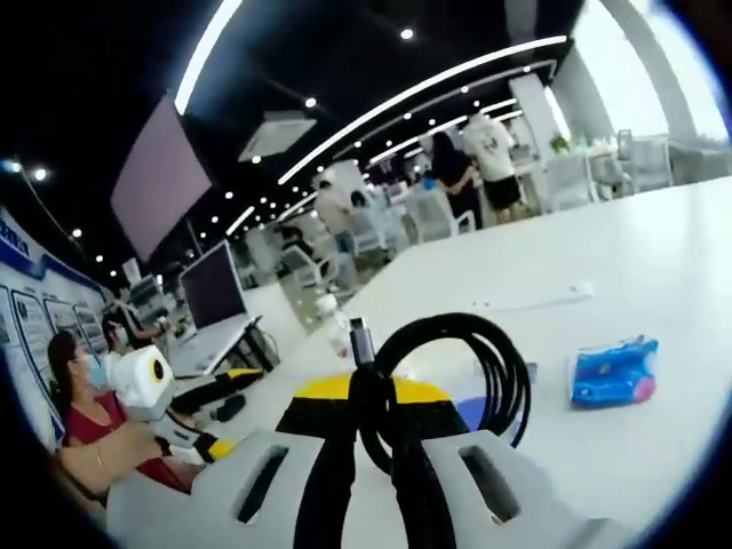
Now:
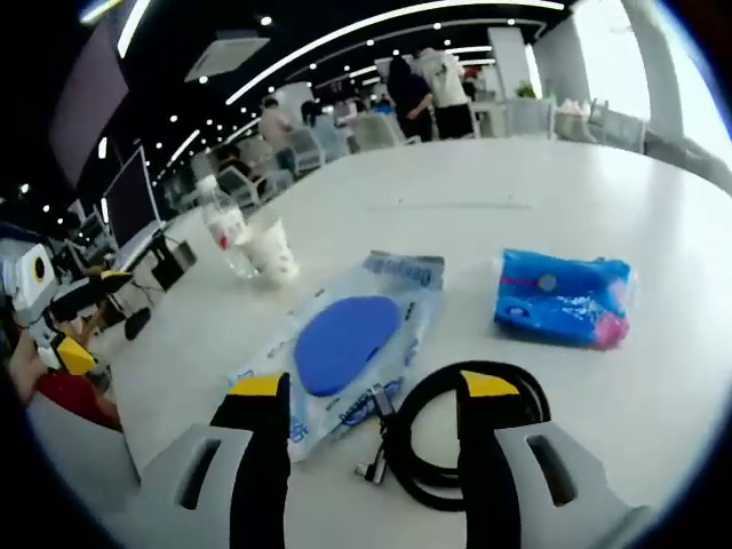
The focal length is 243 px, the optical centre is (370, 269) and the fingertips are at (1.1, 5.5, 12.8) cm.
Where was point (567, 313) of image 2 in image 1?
[616, 386]
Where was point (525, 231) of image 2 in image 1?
[589, 323]
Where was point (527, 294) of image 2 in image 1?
[592, 378]
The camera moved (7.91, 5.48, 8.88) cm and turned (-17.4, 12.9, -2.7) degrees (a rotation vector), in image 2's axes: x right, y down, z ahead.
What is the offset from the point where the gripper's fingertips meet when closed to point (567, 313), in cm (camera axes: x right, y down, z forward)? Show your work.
Same point in image 1: (616, 386)
Lens distortion: too large to triangulate
Estimated depth ≈ 14.5 cm
Right of the camera ≈ 15.8 cm
Down from the camera ≈ 3.6 cm
From the fingertips = (right, down, depth) - fingertips = (15.8, 3.6, 14.5) - (1.1, 5.5, 12.8) = (14.7, -1.9, 1.7) cm
Between the fingers? no
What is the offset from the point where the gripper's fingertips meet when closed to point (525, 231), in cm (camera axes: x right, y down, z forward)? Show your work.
Same point in image 1: (589, 323)
Lens distortion: too large to triangulate
Estimated depth ≈ 26.1 cm
Right of the camera ≈ 19.6 cm
Down from the camera ≈ -4.9 cm
From the fingertips = (right, down, depth) - fingertips = (19.6, -4.9, 26.1) - (1.1, 5.5, 12.8) = (18.5, -10.4, 13.3) cm
Between the fingers? no
